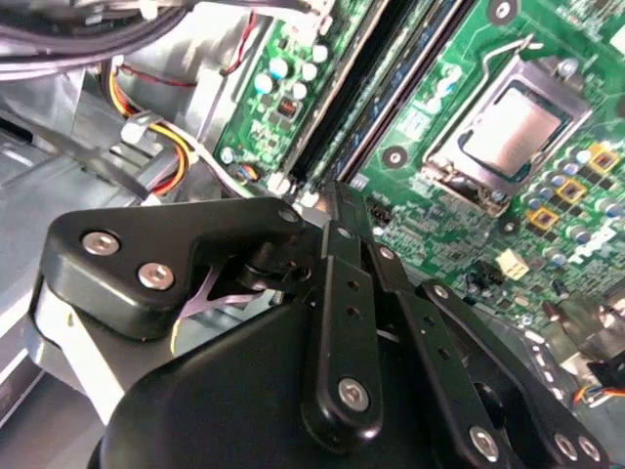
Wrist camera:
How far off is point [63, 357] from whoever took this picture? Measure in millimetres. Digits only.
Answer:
83
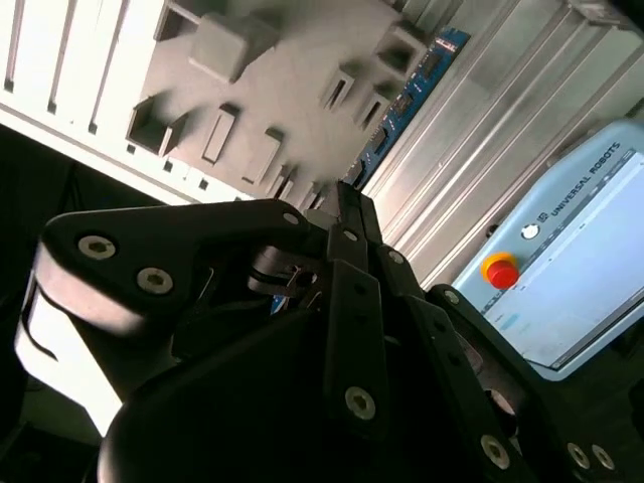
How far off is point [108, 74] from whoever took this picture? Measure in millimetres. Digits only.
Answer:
366
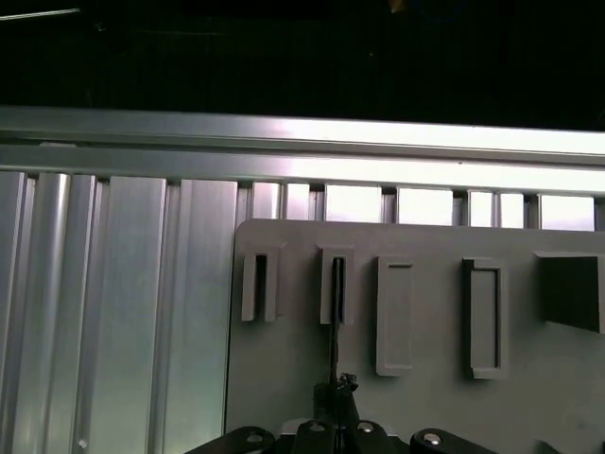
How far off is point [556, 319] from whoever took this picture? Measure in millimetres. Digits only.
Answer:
183
